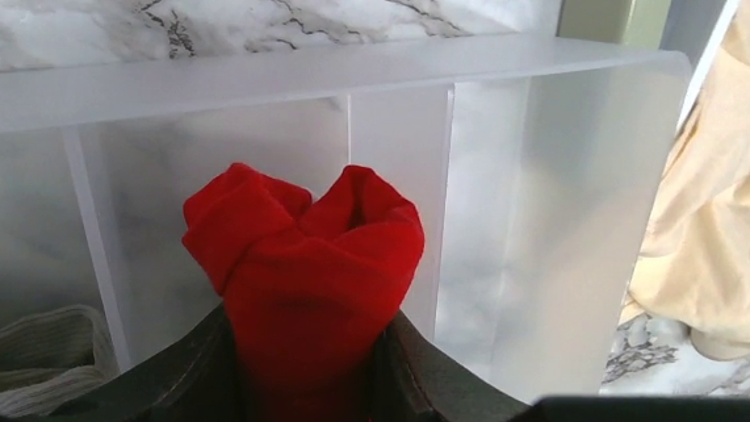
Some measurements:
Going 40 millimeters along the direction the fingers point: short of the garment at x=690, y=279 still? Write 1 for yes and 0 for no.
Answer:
1
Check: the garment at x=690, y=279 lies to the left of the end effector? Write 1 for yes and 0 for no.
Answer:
0
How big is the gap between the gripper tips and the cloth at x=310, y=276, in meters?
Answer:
About 0.045 meters straight-line.
